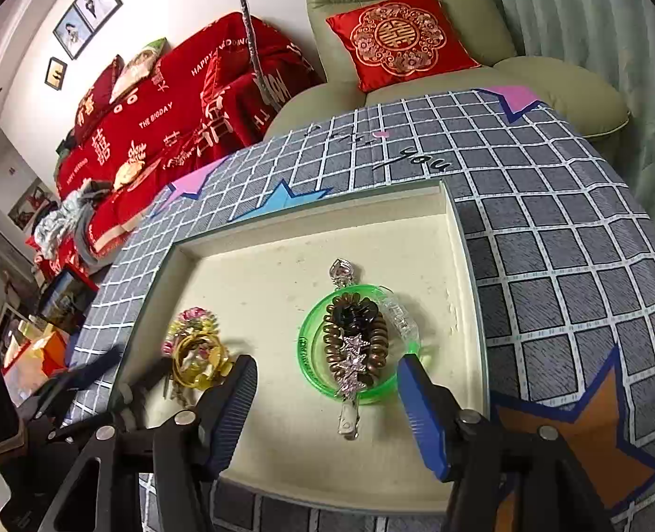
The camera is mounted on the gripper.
> the depth at the surface at x=132, y=441?
6 centimeters.
> The silver pendant located at x=341, y=268 is how far from the camera?
22 centimeters.
> what is distance of the cream tray located at x=263, y=273 to the camera
26 centimeters.
> Which is farther out, the grey checked cloth located at x=568, y=259 or the surface at x=113, y=200?
The surface at x=113, y=200.
> Of the two, the silver star clip located at x=349, y=376 and the surface at x=109, y=107, which is closest to the camera?
The silver star clip located at x=349, y=376.
> What is the distance between the grey checked cloth located at x=568, y=259 and the surface at x=113, y=200, measured point to point?
184 centimeters.
> What distance is the surface at x=369, y=304 from the camera at?
17 centimeters.
> Does the surface at x=152, y=206 lie beyond 90 centimeters of the camera? Reply YES or NO.
NO.
